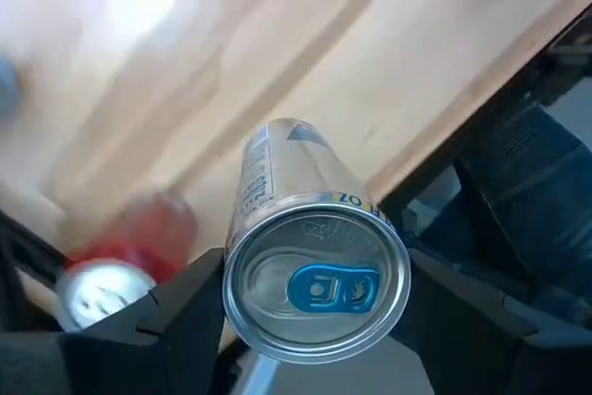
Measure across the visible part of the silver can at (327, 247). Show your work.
Physical size ≈ 4.8 cm
Endpoints: (231, 228), (409, 264)
Size in pixels = √((409 - 231)² + (264 - 228)²) = 182 px
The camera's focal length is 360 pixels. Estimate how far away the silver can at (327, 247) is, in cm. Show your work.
Depth = focal length · physical size / size in pixels = 360 · 4.8 / 182 = 9.5 cm
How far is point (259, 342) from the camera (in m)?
0.099
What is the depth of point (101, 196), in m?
0.288
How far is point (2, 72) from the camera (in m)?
0.239
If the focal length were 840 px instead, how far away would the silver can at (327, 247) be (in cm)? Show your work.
Depth = focal length · physical size / size in pixels = 840 · 4.8 / 182 = 22.2 cm
